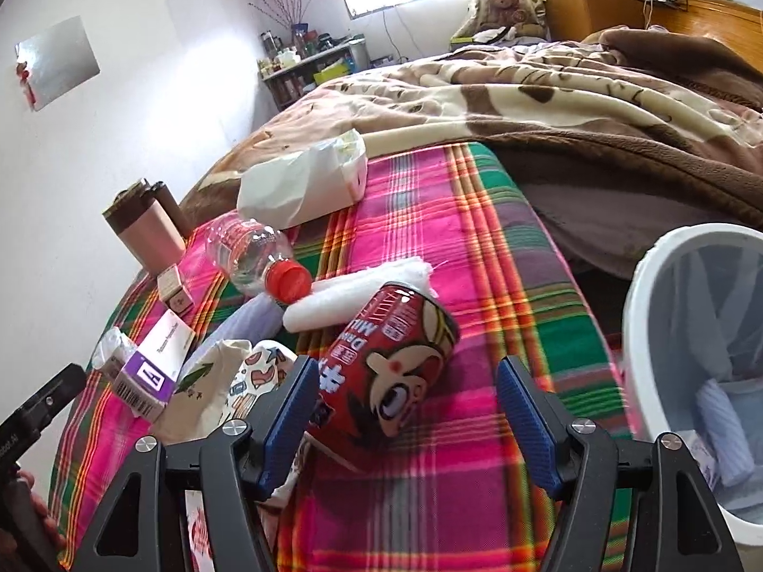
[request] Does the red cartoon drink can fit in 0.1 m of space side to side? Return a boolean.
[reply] true
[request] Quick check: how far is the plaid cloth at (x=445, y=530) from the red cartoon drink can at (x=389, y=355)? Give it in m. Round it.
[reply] 0.09
